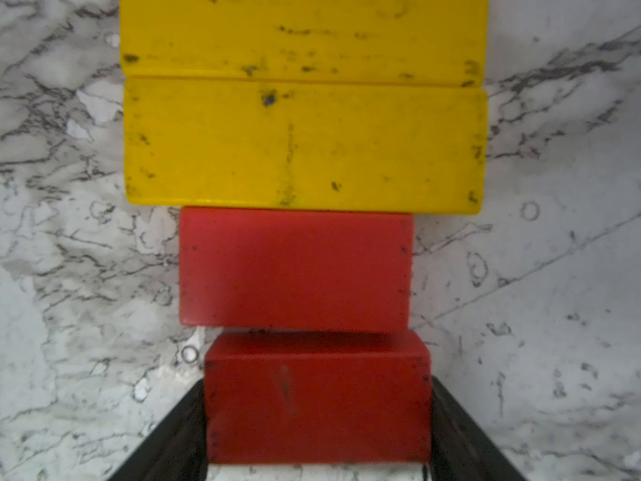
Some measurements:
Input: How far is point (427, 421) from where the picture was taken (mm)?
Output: 82 millimetres
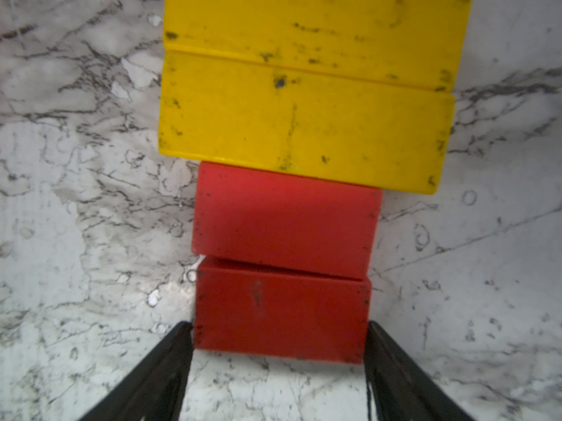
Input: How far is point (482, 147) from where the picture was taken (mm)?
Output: 89 millimetres
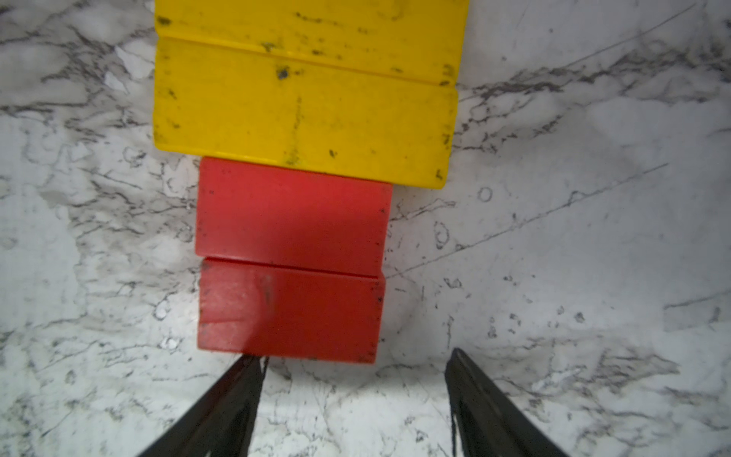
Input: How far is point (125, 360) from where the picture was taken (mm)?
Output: 100 millimetres
